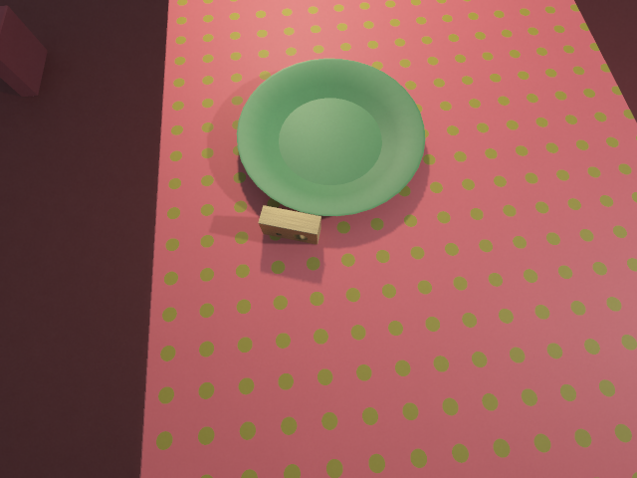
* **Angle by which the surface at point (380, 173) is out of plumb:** 69 degrees
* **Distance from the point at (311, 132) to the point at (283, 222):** 14.0 cm
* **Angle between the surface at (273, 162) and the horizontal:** 21 degrees
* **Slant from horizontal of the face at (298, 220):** 0 degrees
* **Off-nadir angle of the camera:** 20 degrees
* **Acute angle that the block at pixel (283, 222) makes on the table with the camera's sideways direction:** 12 degrees
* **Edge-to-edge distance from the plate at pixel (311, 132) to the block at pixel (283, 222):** 0.5 cm
